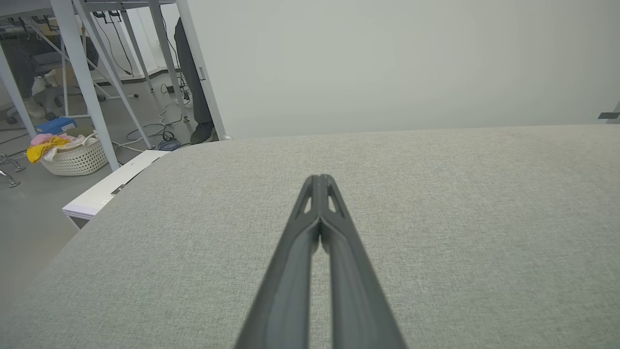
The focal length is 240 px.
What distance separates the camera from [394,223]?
0.863ft

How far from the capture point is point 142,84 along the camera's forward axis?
2426mm

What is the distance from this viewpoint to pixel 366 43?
22.97 inches

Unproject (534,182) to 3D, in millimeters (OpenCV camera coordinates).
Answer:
(293, 21, 296)

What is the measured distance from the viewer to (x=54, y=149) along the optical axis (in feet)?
3.375

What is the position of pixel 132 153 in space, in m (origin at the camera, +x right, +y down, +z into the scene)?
(-0.975, -0.070, 1.271)

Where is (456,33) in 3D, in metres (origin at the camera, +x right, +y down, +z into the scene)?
(0.353, -0.321, 0.556)

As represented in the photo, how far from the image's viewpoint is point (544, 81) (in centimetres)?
60.1

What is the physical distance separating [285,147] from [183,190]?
183 mm

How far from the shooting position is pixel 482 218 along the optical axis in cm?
25.7

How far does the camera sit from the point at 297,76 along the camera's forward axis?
2.113 feet

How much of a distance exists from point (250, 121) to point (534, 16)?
778mm

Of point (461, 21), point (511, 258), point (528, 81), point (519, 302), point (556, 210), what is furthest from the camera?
point (528, 81)

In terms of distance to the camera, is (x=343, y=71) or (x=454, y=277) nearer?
(x=454, y=277)

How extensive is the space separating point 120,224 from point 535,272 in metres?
0.476

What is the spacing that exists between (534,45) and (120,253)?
3.033 ft

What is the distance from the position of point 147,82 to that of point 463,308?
295.0 centimetres

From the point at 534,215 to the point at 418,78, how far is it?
473mm

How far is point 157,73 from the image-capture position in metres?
2.633

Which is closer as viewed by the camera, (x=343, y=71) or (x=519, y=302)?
(x=519, y=302)

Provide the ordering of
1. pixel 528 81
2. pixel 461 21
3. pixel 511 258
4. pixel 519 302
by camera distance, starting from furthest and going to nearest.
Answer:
pixel 528 81 > pixel 461 21 > pixel 511 258 > pixel 519 302

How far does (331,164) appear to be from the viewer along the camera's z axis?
1.209 feet

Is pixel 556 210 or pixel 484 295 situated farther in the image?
pixel 556 210
